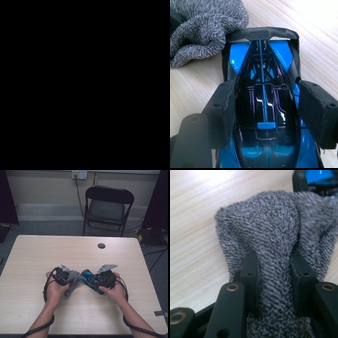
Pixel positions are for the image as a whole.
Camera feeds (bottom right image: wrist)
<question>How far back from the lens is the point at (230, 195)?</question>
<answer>17 cm</answer>
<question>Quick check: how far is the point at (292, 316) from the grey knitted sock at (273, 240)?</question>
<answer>4 cm</answer>
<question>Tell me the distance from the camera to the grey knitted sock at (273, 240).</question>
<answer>8 cm</answer>
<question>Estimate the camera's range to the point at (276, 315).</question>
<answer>7 cm</answer>
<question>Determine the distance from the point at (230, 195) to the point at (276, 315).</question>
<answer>14 cm</answer>
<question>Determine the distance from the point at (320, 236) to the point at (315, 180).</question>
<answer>7 cm</answer>
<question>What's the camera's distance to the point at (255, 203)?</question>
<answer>9 cm</answer>
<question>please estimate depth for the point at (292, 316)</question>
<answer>7 cm</answer>
